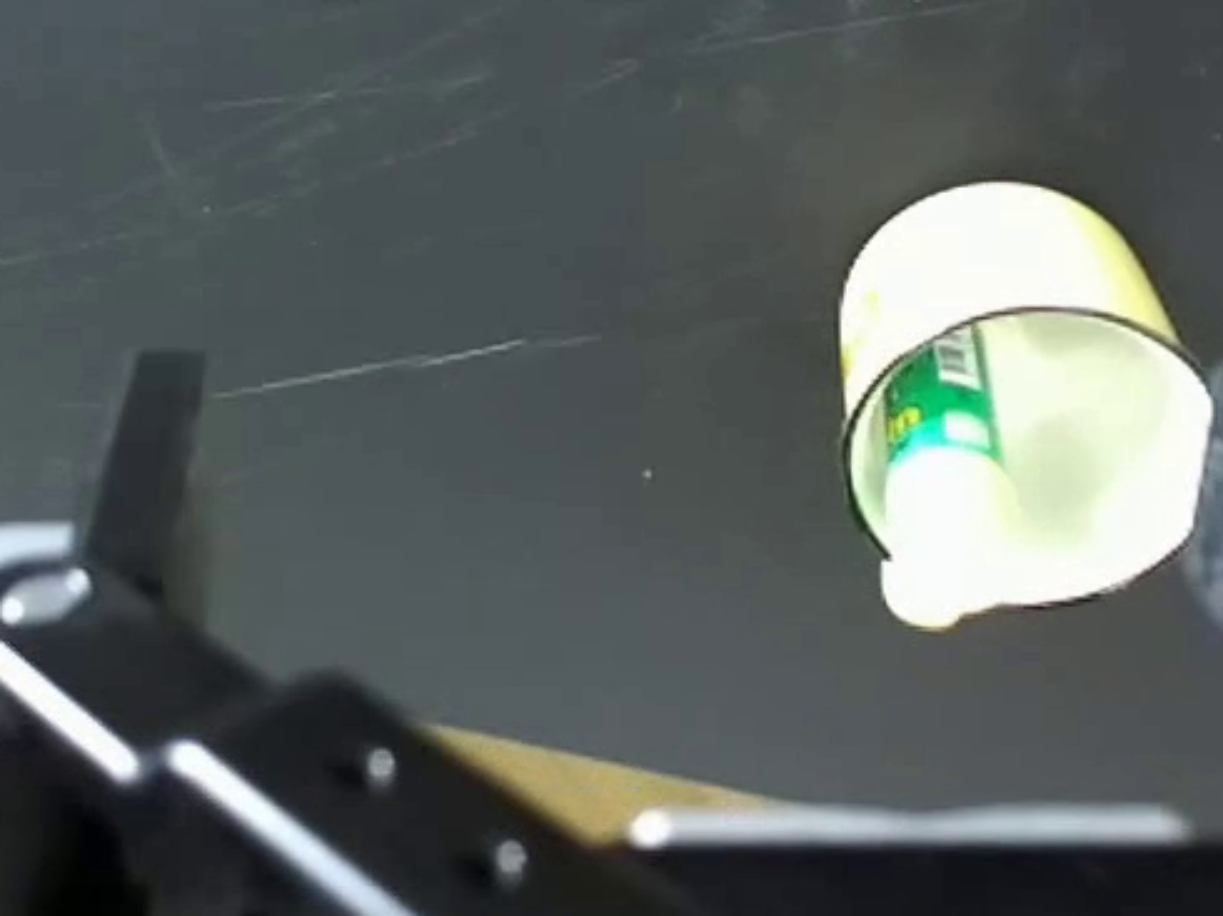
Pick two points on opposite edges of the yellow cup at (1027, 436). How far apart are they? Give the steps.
True size ≈ 11.8 cm
Opposite edges: (975, 182), (1062, 603)
Size in the image = sqrt((1062 - 975)^2 + (603 - 182)^2) = 430 px
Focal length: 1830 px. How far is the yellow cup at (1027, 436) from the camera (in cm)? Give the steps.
Depth = focal length * true size / size in the image = 1830 * 11.8 / 430 = 50.2 cm
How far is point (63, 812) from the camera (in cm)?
11.0
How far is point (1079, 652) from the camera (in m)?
0.605
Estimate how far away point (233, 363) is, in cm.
60.8
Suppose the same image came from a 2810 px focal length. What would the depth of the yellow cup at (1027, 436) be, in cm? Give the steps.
Depth = focal length * true size / size in the image = 2810 * 11.8 / 430 = 77.1 cm
